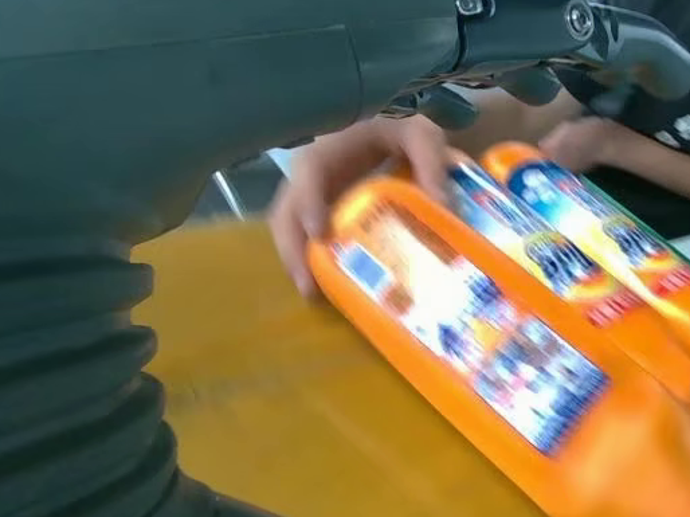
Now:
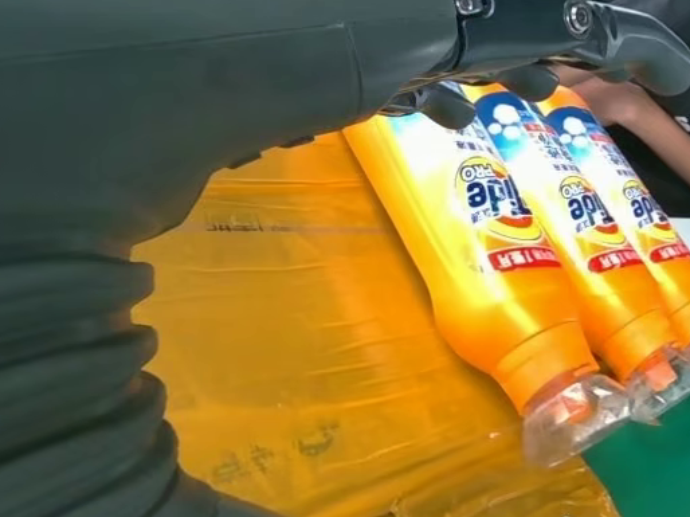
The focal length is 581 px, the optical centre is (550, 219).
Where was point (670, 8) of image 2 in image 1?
hidden
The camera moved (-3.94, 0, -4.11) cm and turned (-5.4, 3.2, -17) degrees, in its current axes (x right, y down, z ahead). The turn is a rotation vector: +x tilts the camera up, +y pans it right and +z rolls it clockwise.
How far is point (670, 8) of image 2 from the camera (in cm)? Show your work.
Same point in image 1: hidden, so can't triangulate
Depth ≈ 76.1 cm
